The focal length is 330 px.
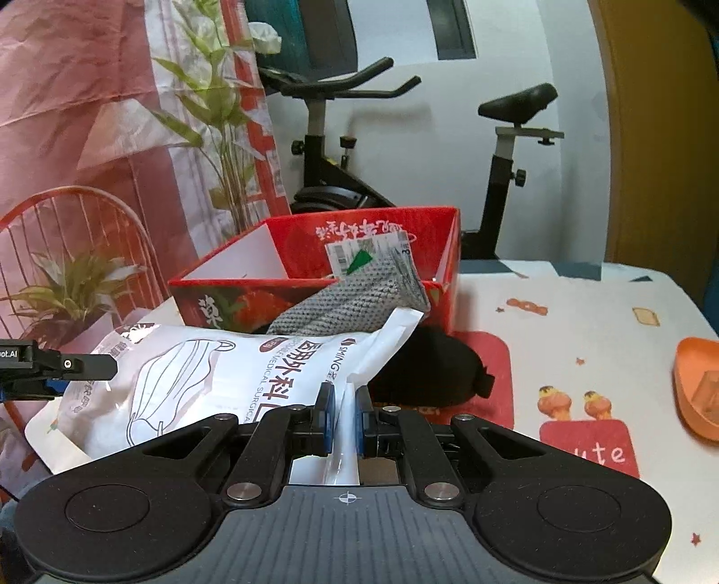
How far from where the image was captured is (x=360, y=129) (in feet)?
3.789

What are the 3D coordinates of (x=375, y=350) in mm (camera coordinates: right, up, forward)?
(15, -17, 155)

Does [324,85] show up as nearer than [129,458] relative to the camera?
No

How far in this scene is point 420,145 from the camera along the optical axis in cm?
110.5

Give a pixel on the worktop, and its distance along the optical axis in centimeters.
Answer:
[584, 324], 34.8 centimeters

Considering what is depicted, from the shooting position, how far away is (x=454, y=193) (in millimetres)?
1145

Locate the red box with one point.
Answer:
[434,251]

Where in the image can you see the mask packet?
(211, 372)

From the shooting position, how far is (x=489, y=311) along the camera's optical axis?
41.7 centimetres

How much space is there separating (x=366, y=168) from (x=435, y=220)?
91.6cm

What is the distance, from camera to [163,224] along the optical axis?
2.004 ft

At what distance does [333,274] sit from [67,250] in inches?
18.19

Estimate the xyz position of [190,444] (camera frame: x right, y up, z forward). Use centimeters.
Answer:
(-4.0, -3.4, 7.7)

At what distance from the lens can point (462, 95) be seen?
3.109 ft

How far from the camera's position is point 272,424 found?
0.086 meters

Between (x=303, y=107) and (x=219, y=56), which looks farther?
(x=303, y=107)

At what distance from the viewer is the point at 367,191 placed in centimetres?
100.8

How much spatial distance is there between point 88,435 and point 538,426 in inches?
14.05

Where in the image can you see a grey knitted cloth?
(354, 301)

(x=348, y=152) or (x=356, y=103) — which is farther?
(x=356, y=103)

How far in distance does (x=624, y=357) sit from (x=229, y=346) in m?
0.399
